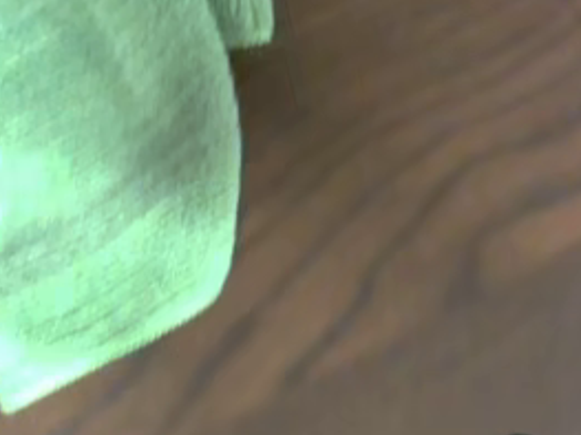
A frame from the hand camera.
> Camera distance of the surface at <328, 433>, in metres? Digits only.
0.256
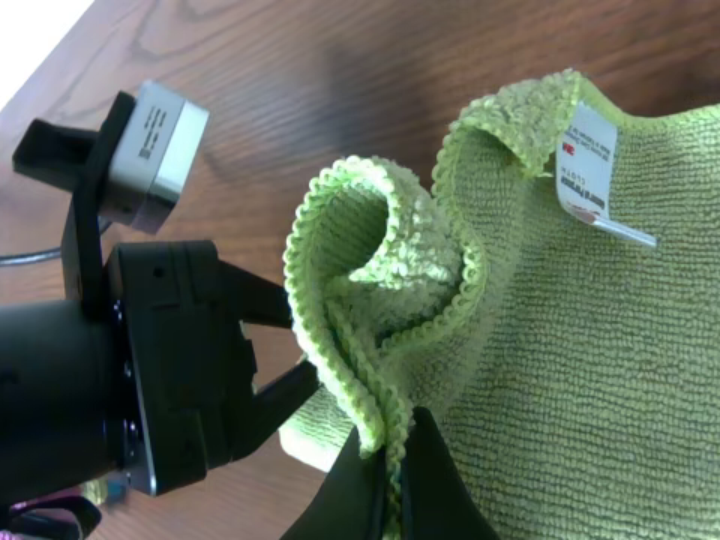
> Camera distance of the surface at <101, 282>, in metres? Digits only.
0.154
